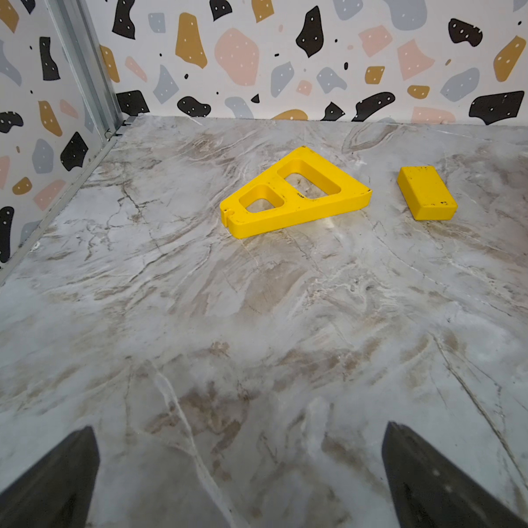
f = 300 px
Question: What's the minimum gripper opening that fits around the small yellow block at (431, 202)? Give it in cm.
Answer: 3.6 cm

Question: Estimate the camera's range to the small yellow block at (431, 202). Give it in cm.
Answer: 25.1 cm

